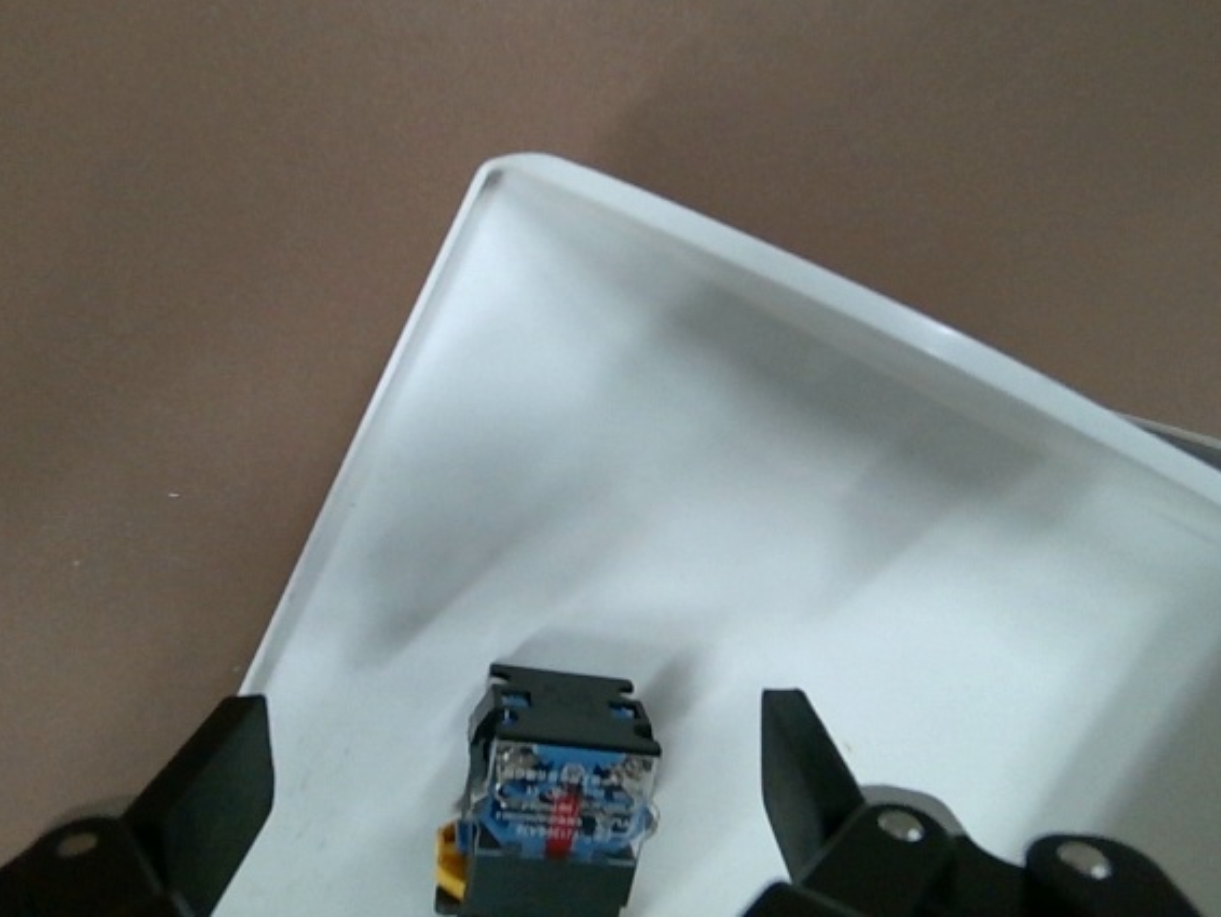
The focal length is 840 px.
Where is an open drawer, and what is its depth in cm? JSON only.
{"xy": [846, 531], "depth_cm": 19.1}
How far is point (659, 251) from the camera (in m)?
0.16
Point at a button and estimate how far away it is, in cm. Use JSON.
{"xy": [559, 777], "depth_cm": 16.3}
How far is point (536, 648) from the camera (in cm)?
19.2
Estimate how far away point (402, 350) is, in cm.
16.9
